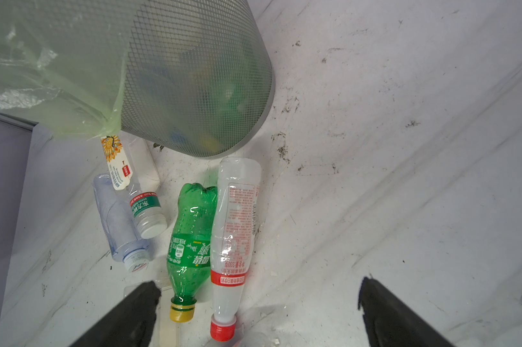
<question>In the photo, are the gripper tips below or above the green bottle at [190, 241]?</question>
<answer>Below</answer>
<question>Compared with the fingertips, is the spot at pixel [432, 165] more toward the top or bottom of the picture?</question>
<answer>Top</answer>
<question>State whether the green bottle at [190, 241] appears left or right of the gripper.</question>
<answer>Left</answer>
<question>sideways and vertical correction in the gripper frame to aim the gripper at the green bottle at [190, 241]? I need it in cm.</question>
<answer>Left 8.6 cm / down 11.0 cm</answer>
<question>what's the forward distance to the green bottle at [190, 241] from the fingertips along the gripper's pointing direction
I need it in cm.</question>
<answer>Around 14.4 cm</answer>
